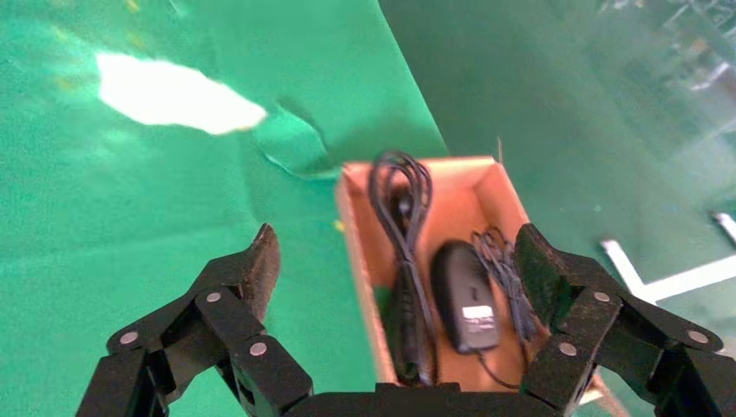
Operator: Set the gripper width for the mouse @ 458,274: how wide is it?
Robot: 0.057 metres
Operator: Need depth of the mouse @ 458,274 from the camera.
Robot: 0.368 metres
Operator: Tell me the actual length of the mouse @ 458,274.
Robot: 0.108 metres
